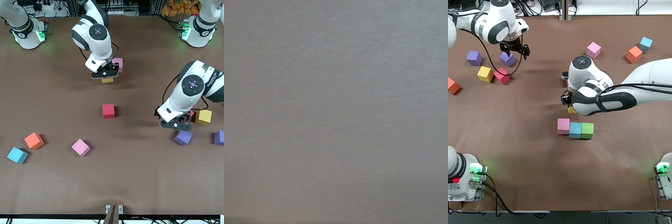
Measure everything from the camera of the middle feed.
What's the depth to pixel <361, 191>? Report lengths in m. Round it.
0.23 m.
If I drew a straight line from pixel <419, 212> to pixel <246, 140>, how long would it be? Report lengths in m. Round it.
0.10 m.
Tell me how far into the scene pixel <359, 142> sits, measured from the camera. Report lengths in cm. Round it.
23 cm.
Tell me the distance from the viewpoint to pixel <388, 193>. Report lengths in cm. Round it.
23 cm.
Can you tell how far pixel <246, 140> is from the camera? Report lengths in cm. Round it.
22 cm.
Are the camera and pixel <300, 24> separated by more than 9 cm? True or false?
True.
